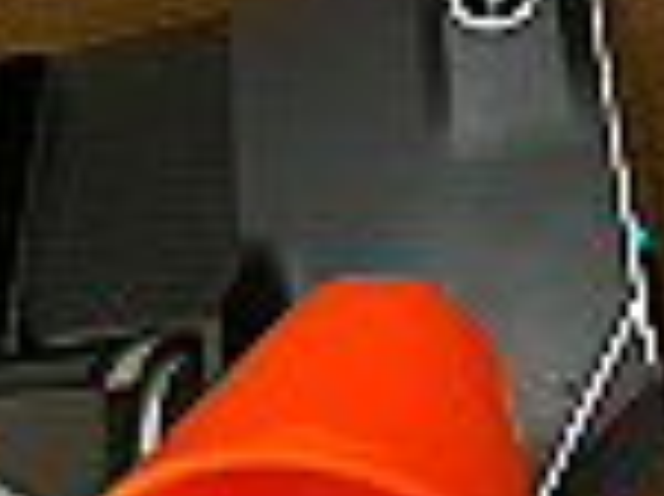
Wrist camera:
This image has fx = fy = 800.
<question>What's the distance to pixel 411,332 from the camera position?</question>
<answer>17.6 cm.</answer>
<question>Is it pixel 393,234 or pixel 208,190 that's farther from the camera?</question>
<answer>Pixel 208,190.</answer>
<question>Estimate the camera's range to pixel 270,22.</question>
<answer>52.3 cm.</answer>
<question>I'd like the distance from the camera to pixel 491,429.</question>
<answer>15.0 cm.</answer>
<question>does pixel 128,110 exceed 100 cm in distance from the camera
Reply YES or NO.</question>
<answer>NO.</answer>
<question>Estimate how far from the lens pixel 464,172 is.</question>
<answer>44.9 cm.</answer>
